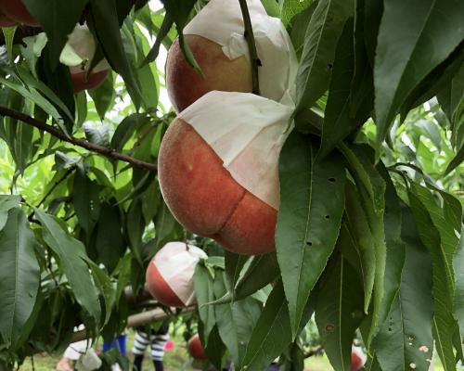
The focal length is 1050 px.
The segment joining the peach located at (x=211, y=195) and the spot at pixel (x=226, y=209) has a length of 1.3 centimeters.
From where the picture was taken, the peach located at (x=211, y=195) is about 62.3 centimeters away.
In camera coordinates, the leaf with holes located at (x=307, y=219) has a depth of 57.1 centimeters.
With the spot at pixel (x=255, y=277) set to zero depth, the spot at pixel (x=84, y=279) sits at 15.8 centimeters.
